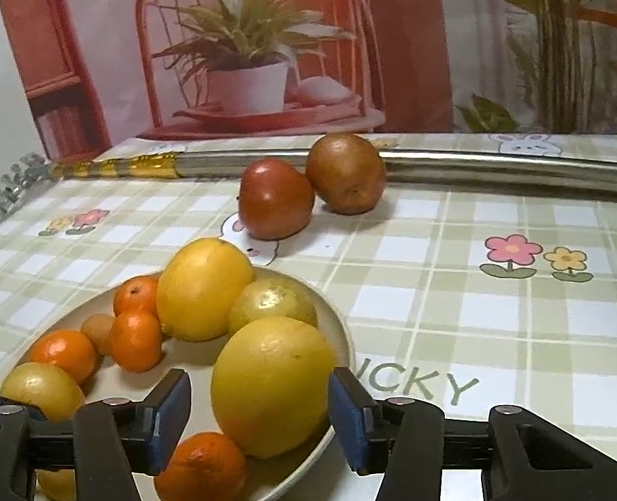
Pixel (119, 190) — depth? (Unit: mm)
548
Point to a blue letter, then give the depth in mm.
not in the image
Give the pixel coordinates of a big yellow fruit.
(276, 383)
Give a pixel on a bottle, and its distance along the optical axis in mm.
can't see any bottle
